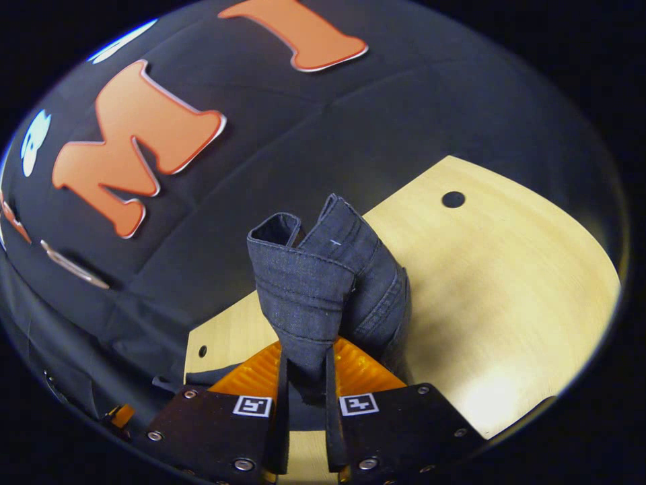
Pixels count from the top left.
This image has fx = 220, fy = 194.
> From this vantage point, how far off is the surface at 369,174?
45.7 cm
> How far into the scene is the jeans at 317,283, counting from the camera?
10.2 cm
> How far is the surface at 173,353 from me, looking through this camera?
75.8 cm
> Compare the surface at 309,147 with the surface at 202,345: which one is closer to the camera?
the surface at 309,147
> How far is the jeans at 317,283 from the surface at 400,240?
38.2 cm
